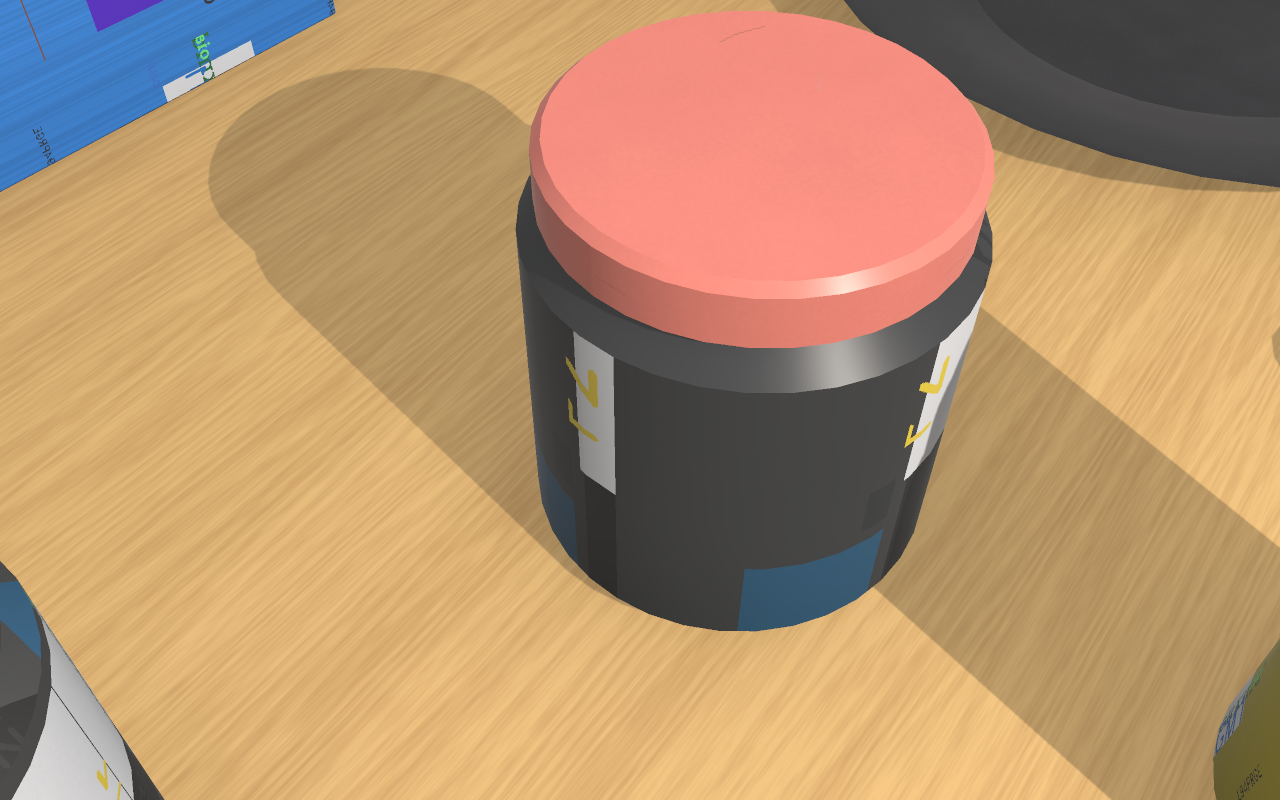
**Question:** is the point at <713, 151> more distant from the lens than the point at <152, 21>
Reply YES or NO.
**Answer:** NO

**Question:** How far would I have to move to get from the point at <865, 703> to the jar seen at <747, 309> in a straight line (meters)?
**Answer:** 0.103m

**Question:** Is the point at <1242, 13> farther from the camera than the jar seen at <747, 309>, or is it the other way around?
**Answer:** the point at <1242, 13>

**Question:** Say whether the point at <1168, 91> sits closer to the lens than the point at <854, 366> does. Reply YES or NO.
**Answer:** NO

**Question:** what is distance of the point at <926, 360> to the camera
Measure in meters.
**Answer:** 0.213m

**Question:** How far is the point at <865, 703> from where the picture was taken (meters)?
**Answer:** 0.256m

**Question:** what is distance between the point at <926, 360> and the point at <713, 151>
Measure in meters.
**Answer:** 0.051m

